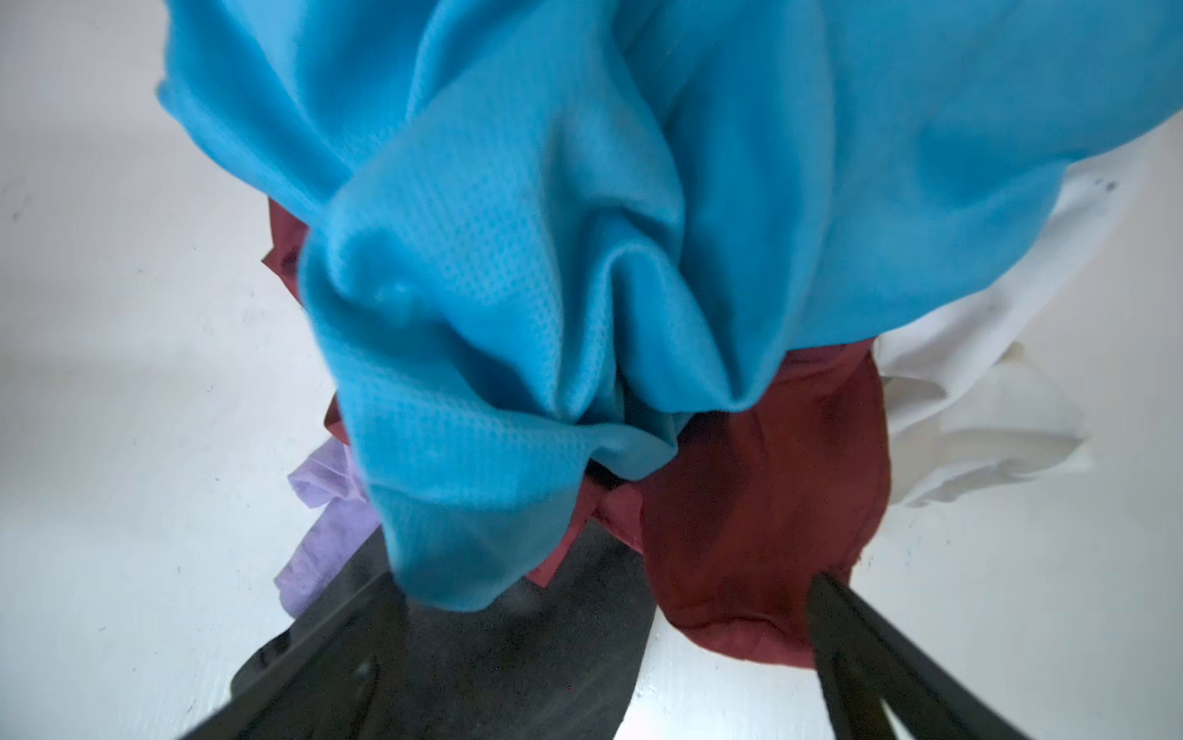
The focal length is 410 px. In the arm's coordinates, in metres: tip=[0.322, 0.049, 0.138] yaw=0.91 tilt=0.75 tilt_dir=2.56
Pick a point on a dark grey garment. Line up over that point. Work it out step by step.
Dark grey garment: pixel (527, 669)
Where the gripper would land: (615, 536)
Offset right in the image ≈ -0.039 m
Offset up in the image ≈ -0.049 m
Image right, in the arm's axes = (cos(yaw), sin(yaw)) = (cos(0.91), sin(0.91)) = (0.614, 0.790)
Image up, in the arm's axes = (-sin(yaw), cos(yaw)) = (-0.790, 0.614)
Move = offset right × image right + offset up × image up = -0.039 × (0.614, 0.790) + (-0.049) × (-0.790, 0.614) = (0.015, -0.061) m
Goal = tip + move = (0.322, 0.049) + (0.015, -0.061) = (0.337, -0.012) m
Length of the move = √(0.015² + (-0.061)²) = 0.063 m
Lined up already (within 0.02 m)? 0.063 ≥ 0.02, so no
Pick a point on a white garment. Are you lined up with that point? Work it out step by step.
White garment: pixel (1000, 433)
Where the gripper would land: (615, 536)
Offset right in the image ≈ 0.142 m
Offset up in the image ≈ 0.039 m
Image right, in the arm's axes = (cos(yaw), sin(yaw)) = (cos(0.91), sin(0.91)) = (0.614, 0.790)
Image up, in the arm's axes = (-sin(yaw), cos(yaw)) = (-0.790, 0.614)
Move = offset right × image right + offset up × image up = 0.142 × (0.614, 0.790) + 0.039 × (-0.790, 0.614) = (0.056, 0.136) m
Goal = tip + move = (0.322, 0.049) + (0.056, 0.136) = (0.378, 0.185) m
Length of the move = √(0.056² + 0.136²) = 0.147 m
Lined up (within 0.02 m)? 0.147 ≥ 0.02, so no
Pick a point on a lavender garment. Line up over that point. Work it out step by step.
Lavender garment: pixel (326, 481)
Where the gripper would land: (615, 536)
Offset right in the image ≈ -0.141 m
Offset up in the image ≈ 0.026 m
Image right, in the arm's axes = (cos(yaw), sin(yaw)) = (cos(0.91), sin(0.91)) = (0.614, 0.790)
Image up, in the arm's axes = (-sin(yaw), cos(yaw)) = (-0.790, 0.614)
Move = offset right × image right + offset up × image up = -0.141 × (0.614, 0.790) + 0.026 × (-0.790, 0.614) = (-0.107, -0.095) m
Goal = tip + move = (0.322, 0.049) + (-0.107, -0.095) = (0.215, -0.046) m
Length of the move = √((-0.107)² + (-0.095)²) = 0.143 m
Lined up already (within 0.02 m)? 0.143 ≥ 0.02, so no
